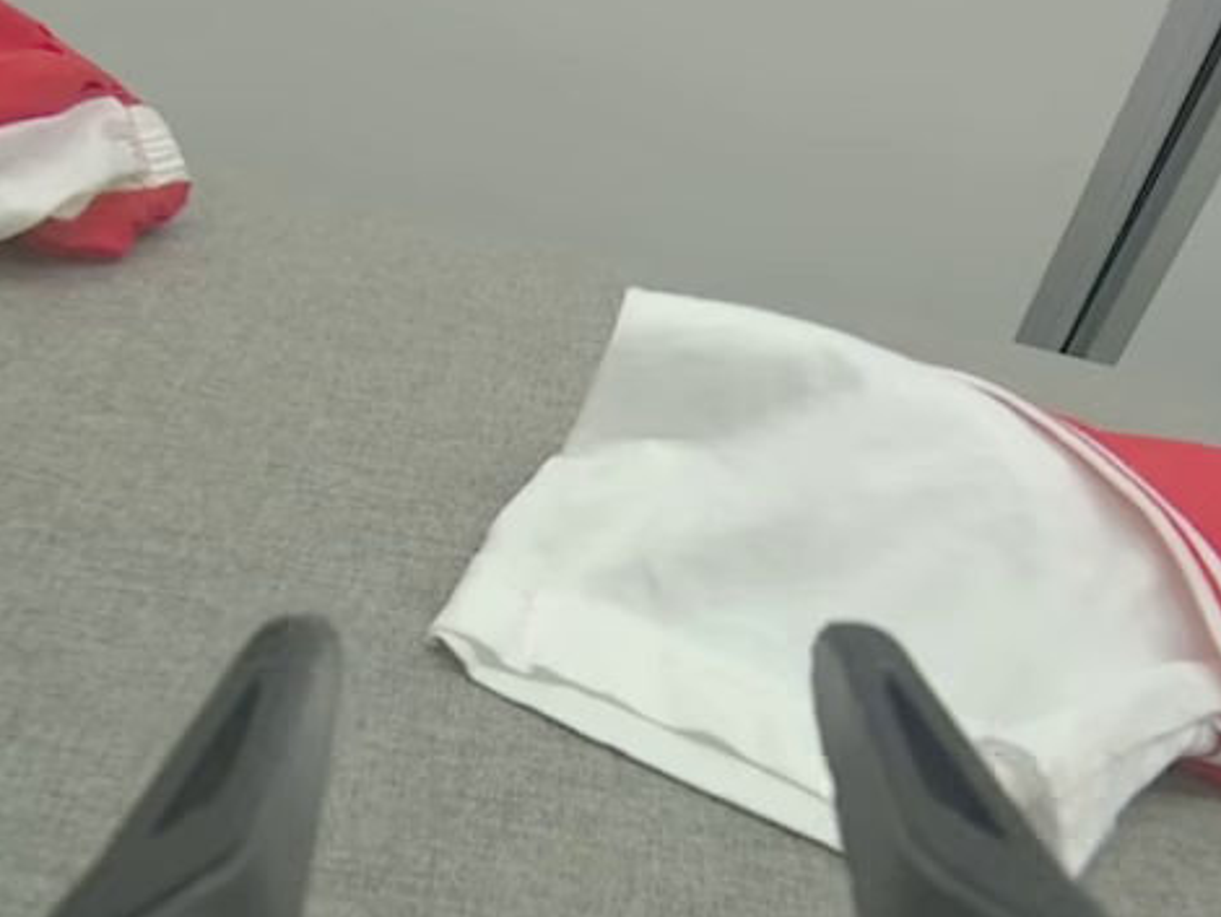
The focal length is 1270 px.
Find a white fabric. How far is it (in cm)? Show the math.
Position in the image: (798, 484)
Edges: (562, 453), (1193, 752)
Size in the image = sqrt((1193 - 562)^2 + (752 - 453)^2) = 698 px
True size: about 12.6 cm
Distance from the camera = focal length * true size / size in the image = 1270 * 12.6 / 698 = 22.9 cm
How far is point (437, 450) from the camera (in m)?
0.279
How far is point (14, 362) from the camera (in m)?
0.276
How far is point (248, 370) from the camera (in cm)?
29.1
